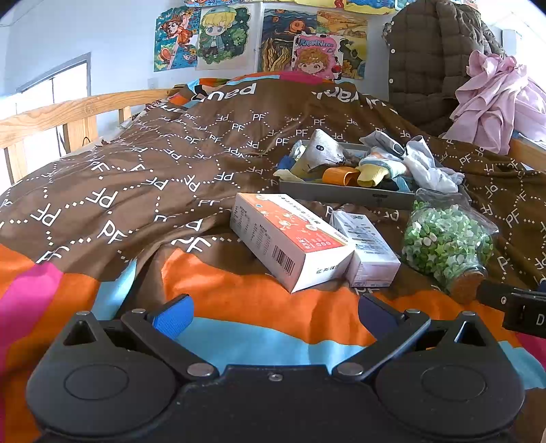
the spot at pixel (322, 101) observed depth - 0.687m
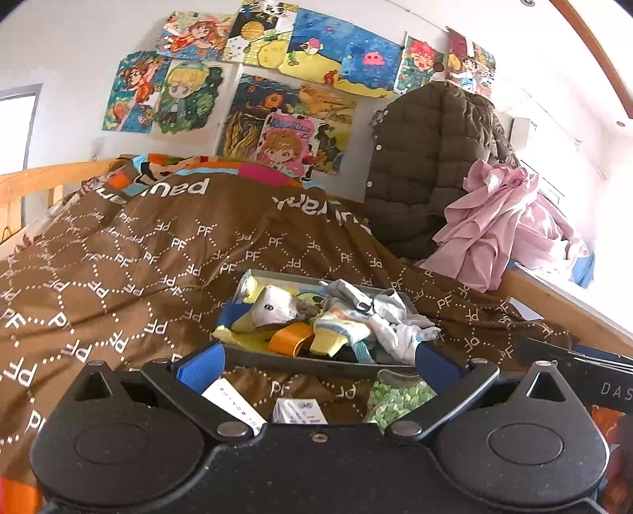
the spot at pixel (314, 367) observed depth - 0.395m
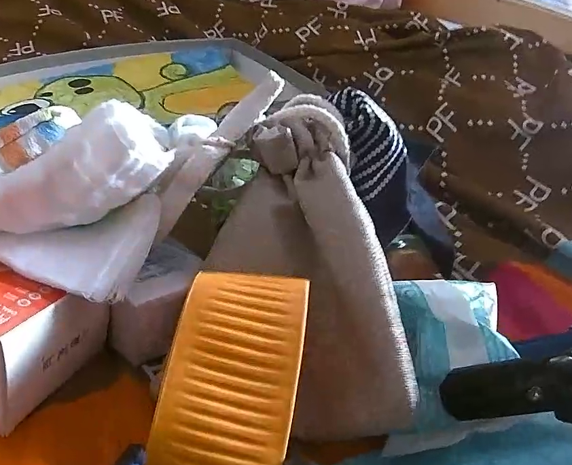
the spot at pixel (138, 402) observed depth - 0.184m
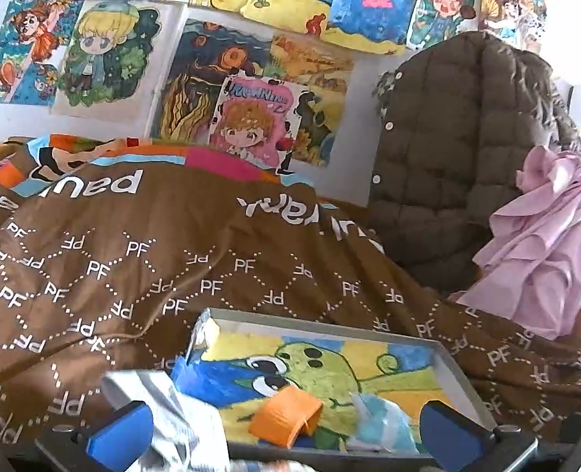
the spot at pixel (446, 442) observed depth - 0.104m
